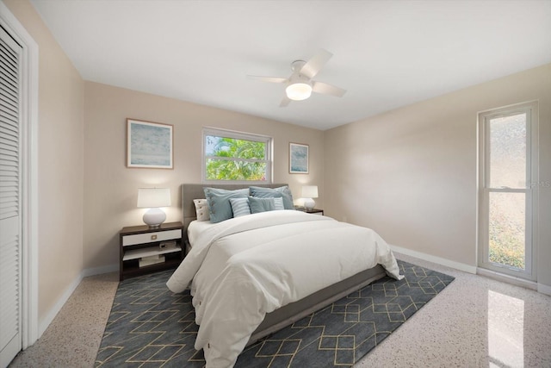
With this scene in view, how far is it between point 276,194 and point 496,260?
305 cm

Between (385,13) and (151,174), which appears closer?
(385,13)

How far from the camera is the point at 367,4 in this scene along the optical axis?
57.6 inches

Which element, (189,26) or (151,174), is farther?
(151,174)

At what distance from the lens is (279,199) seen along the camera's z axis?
10.8 ft

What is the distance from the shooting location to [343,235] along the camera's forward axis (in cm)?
204

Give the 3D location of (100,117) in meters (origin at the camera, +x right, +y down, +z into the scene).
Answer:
(-2.28, -0.86, 2.62)

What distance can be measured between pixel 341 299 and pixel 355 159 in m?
2.90

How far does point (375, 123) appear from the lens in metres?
3.82

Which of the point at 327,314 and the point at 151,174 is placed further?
the point at 151,174

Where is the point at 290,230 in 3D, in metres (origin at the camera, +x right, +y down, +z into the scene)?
(0.15, 0.48, 2.07)

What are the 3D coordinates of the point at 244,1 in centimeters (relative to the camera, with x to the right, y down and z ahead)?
(-23, -131, 144)

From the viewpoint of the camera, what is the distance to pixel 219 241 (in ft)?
5.97

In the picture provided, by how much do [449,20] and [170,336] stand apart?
10.8 ft

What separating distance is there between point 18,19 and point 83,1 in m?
0.41

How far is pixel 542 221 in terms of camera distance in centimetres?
218

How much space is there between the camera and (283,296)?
1.47 metres

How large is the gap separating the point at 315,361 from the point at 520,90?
3568 millimetres

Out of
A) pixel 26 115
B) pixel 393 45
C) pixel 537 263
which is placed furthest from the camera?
pixel 537 263

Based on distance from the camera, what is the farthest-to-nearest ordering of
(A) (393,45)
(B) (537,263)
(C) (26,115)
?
(B) (537,263), (A) (393,45), (C) (26,115)

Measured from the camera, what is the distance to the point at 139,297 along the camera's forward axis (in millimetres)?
2080

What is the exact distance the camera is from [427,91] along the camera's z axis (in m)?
2.85

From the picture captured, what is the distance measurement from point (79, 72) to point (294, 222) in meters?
3.09
